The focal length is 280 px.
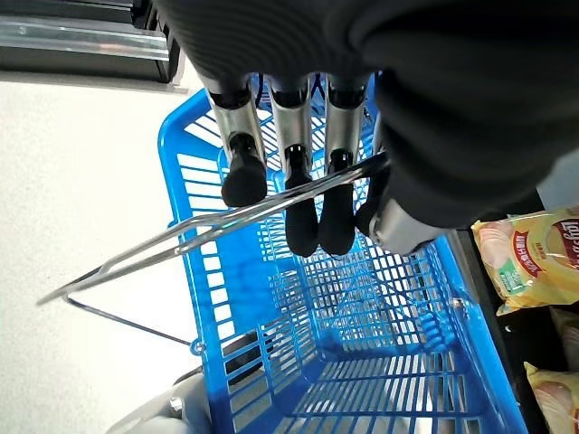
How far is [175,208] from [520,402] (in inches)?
24.11

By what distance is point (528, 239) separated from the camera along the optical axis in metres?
0.440

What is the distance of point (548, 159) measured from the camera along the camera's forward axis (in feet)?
0.175

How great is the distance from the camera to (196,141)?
0.336m

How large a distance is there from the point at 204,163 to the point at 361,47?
32.0cm

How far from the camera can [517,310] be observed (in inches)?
19.32

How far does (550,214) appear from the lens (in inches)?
16.71

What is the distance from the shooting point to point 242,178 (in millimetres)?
114

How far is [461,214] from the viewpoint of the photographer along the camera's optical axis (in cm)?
7.1

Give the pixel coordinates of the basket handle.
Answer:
(216, 226)

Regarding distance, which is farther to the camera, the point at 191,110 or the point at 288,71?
the point at 191,110

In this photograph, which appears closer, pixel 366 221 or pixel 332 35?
pixel 332 35

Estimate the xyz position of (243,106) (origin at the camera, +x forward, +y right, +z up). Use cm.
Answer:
(11.2, -2.0, 5.0)

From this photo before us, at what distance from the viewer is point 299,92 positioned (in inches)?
4.48

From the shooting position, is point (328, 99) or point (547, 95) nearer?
point (547, 95)

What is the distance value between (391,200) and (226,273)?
0.903ft

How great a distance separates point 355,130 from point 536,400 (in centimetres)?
58.2

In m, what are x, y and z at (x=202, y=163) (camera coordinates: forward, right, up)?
(0.343, -0.113, 0.085)
